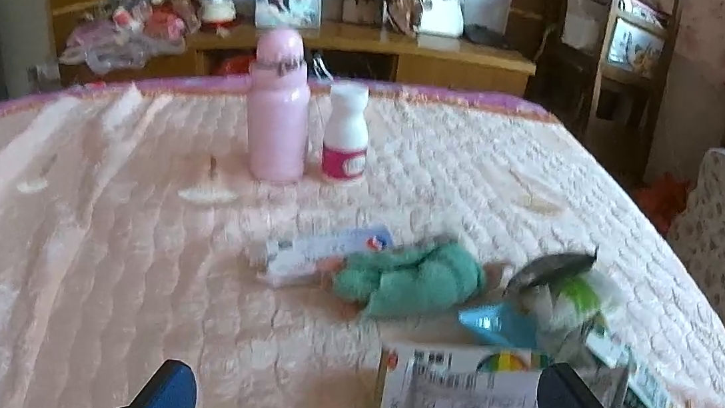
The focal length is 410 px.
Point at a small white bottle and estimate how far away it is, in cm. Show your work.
Pixel: (344, 143)
Edge pixels: (324, 128), (368, 135)
Size in the image = √((368 − 324)² + (135 − 128)²) = 45 px
True size ≈ 4.8 cm
Distance = focal length × true size / size in the image = 410 × 4.8 / 45 = 43.7 cm
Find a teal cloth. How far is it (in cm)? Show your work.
Pixel: (413, 280)
Edge pixels: (336, 295), (482, 267)
Size in the image = √((482 − 336)² + (295 − 267)²) = 149 px
True size ≈ 11.5 cm
Distance = focal length × true size / size in the image = 410 × 11.5 / 149 = 31.6 cm
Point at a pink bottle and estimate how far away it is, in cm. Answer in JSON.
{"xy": [278, 107], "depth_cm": 38.6}
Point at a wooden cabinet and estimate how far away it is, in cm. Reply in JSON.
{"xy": [373, 46], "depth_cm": 133.0}
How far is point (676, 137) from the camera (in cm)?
131.5
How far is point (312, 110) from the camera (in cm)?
62.2
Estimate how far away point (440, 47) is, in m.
1.358
